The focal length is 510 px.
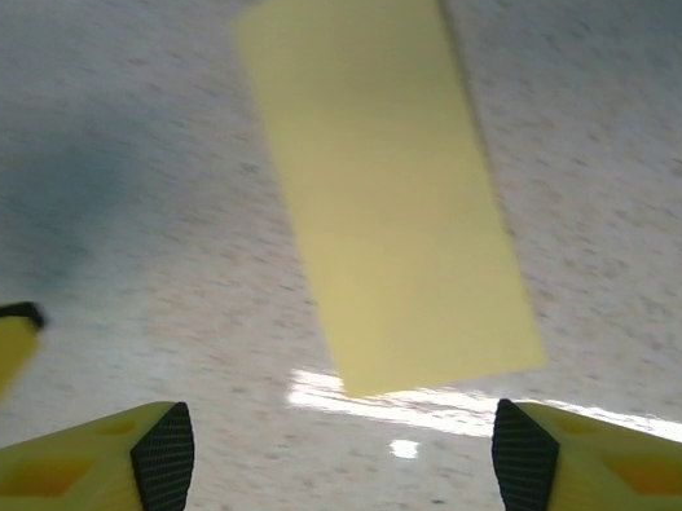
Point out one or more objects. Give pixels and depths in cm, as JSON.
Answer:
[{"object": "sheet", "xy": [392, 170], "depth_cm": 22.8}]

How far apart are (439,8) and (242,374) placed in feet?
0.669

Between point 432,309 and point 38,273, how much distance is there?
25.7 centimetres

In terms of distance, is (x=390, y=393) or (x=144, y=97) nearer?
(x=390, y=393)

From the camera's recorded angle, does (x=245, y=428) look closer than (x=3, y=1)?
Yes

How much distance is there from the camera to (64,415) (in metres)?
0.334

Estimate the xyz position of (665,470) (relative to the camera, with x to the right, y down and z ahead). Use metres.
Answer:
(0.043, 0.029, 0.069)

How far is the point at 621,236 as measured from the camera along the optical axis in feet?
0.649

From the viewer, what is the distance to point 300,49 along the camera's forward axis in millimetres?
236

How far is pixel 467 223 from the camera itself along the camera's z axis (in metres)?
0.219

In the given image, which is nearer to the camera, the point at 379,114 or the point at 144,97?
the point at 379,114

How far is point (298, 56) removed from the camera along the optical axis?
0.778 feet

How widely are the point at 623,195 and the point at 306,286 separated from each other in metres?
0.144

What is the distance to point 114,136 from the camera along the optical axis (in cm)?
28.6

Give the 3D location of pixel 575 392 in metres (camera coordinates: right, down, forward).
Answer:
(0.097, 0.057, 0.213)

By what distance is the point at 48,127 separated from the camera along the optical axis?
12.01 inches

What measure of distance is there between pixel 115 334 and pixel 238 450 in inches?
4.05

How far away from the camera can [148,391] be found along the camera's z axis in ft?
0.993
